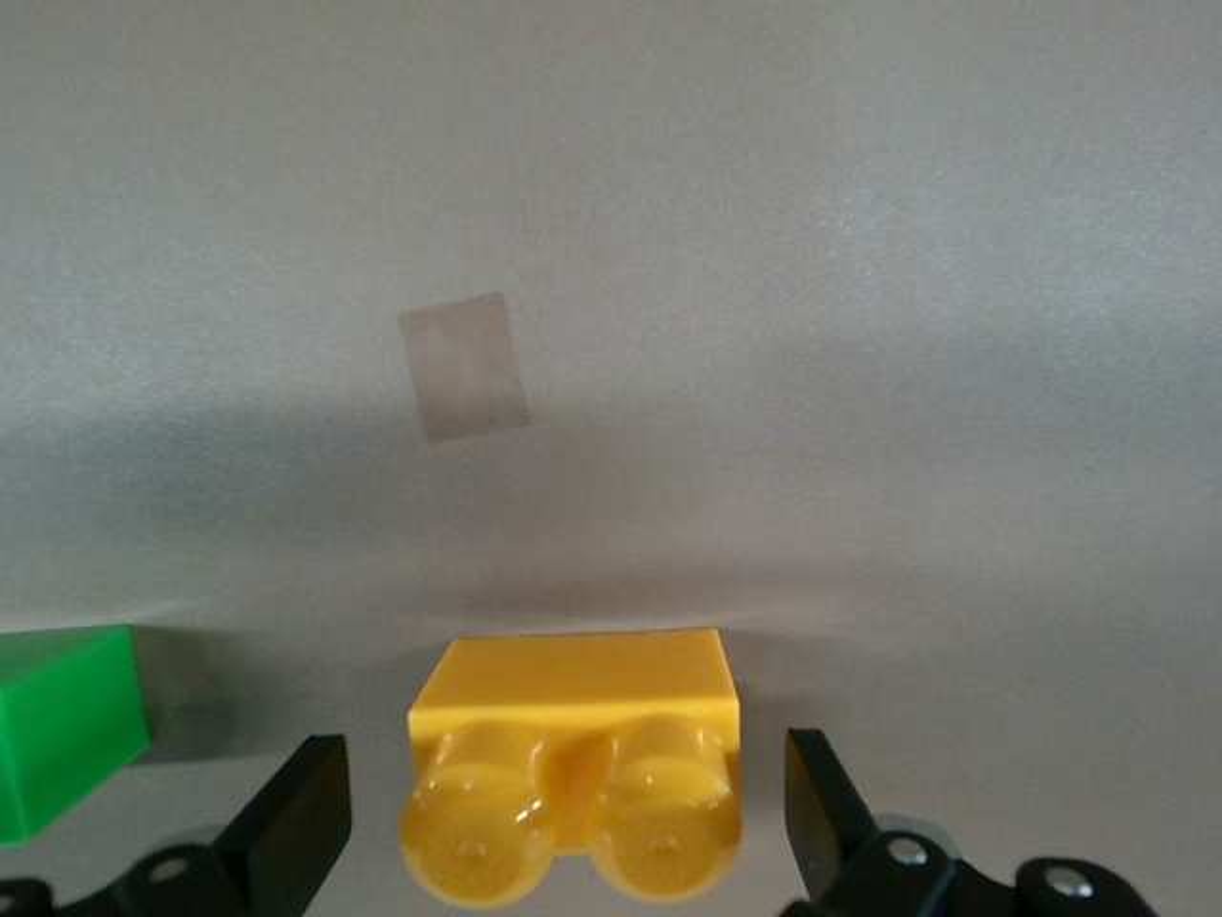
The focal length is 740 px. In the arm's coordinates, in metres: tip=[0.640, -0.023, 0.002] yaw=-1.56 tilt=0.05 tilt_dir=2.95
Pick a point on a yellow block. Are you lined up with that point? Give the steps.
Yellow block: at (573, 755)
Where the gripper would land: (570, 746)
Gap right in the picture ~ 0.003 m
Gap up in the picture ~ 0.012 m
Picture right, in the arm's axes = (cos(yaw), sin(yaw)) = (cos(-1.56), sin(-1.56)) = (0.011, -1.000)
Picture up, in the arm's axes = (-sin(yaw), cos(yaw)) = (1.000, 0.011)
Move = gap right * picture right + gap up * picture up = 0.003 * (0.011, -1.000) + 0.012 * (1.000, 0.011) = (0.012, -0.003) m
Target = tip + move = (0.640, -0.023) + (0.012, -0.003) = (0.652, -0.026) m
Distance to move = sqrt(0.012**2 + (-0.003)**2) = 0.012 m
Lined up (within 0.02 m)? 0.012 < 0.02, so yes
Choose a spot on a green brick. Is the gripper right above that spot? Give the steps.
Green brick: at (67, 725)
Where the gripper would land: (570, 746)
Gap right in the picture ~ -0.102 m
Gap up in the picture ~ 0.013 m
Picture right, in the arm's axes = (cos(yaw), sin(yaw)) = (cos(-1.56), sin(-1.56)) = (0.011, -1.000)
Picture up, in the arm's axes = (-sin(yaw), cos(yaw)) = (1.000, 0.011)
Move = gap right * picture right + gap up * picture up = -0.102 * (0.011, -1.000) + 0.013 * (1.000, 0.011) = (0.012, 0.102) m
Target = tip + move = (0.640, -0.023) + (0.012, 0.102) = (0.652, 0.079) m
Distance to move = sqrt(0.012**2 + 0.102**2) = 0.103 m
Lined up (within 0.02 m)? 0.103 >= 0.02, so no
